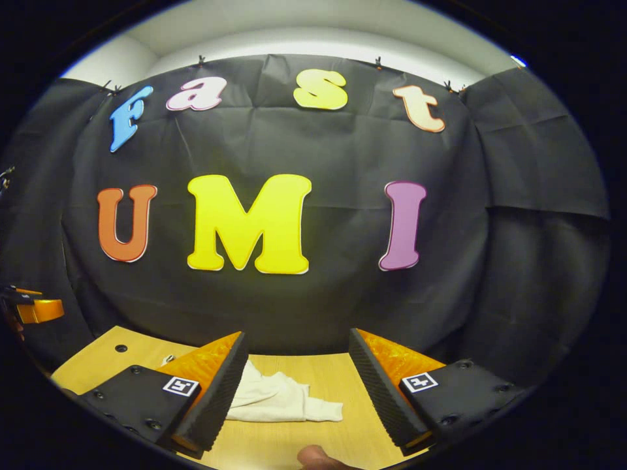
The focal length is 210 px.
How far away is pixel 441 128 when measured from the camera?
63.1 cm

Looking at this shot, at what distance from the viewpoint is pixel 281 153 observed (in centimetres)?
58.2

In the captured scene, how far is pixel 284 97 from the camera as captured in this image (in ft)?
1.937

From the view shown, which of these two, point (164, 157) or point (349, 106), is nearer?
point (164, 157)

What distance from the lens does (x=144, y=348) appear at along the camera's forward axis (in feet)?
1.500

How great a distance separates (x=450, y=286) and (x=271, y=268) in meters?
0.650

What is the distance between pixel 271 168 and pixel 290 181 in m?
0.076

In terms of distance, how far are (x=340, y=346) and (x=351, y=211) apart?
527mm

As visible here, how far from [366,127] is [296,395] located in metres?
0.965

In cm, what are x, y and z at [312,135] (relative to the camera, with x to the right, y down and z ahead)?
(0.2, -35.7, 59.5)

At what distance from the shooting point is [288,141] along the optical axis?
0.586m

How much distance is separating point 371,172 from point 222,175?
0.447 metres

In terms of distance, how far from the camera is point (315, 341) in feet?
2.045

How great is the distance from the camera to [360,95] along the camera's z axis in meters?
0.619

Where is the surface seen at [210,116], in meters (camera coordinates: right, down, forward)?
(-0.337, -0.461, 0.539)

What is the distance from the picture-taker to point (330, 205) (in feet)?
1.918

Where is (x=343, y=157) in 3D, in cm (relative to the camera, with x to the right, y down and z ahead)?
(9.6, -26.7, 59.8)

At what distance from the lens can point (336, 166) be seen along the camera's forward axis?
23.36 inches

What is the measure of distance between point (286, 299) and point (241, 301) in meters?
0.137
